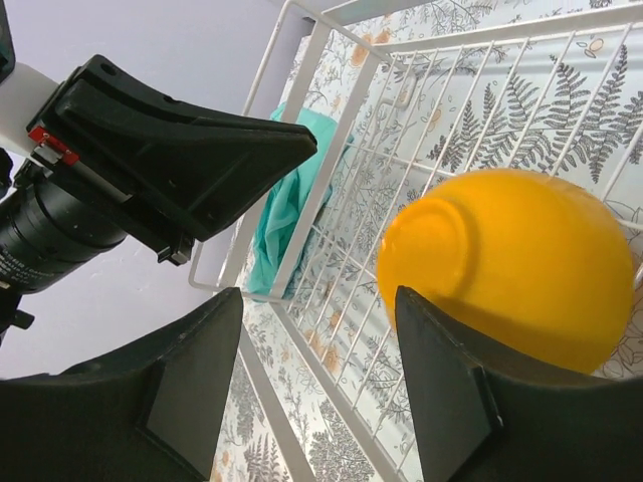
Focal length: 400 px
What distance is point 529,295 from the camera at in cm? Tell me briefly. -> 14.0 centimeters from the camera.
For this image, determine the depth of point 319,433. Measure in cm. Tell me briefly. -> 37.1 centimeters.
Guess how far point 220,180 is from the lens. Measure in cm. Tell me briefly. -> Roughly 21.8 centimeters from the viewpoint.
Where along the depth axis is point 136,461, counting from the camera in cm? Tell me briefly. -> Close to 6.9 centimeters.
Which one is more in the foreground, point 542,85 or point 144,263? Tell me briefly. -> Point 542,85 is closer.
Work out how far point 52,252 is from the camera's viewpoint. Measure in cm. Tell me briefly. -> That's 22.1 centimeters.
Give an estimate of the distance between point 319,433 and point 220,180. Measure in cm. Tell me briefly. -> Somewhere around 26.8 centimeters.
